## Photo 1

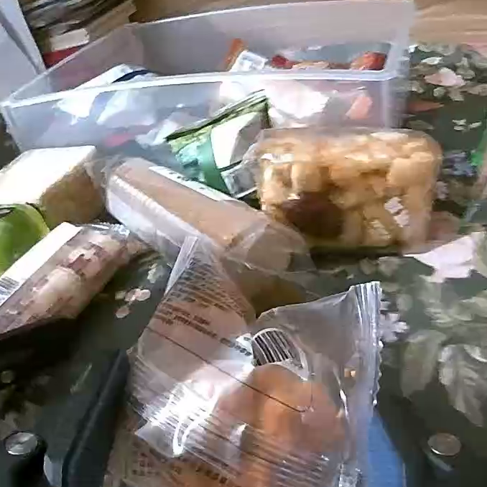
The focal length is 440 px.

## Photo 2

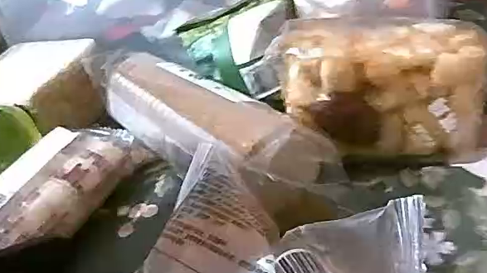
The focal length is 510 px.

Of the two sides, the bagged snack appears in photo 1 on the right.
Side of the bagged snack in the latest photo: right.
